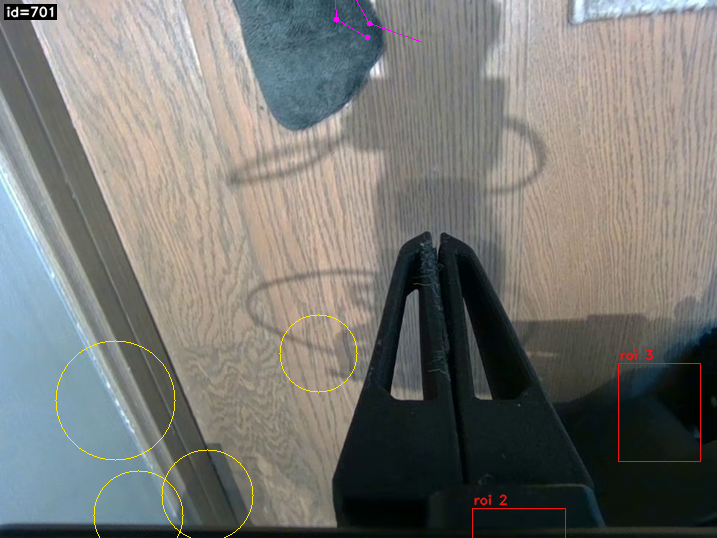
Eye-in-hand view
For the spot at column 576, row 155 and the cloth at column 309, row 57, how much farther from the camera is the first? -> 5 centimetres
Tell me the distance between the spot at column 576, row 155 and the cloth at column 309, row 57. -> 23 centimetres
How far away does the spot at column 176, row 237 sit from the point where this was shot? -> 46 centimetres
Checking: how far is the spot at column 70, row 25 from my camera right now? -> 38 centimetres
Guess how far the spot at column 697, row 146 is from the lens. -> 39 centimetres
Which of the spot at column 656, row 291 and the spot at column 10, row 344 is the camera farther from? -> the spot at column 656, row 291
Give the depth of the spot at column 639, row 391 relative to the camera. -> 52 centimetres
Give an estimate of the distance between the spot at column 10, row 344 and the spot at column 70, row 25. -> 24 centimetres
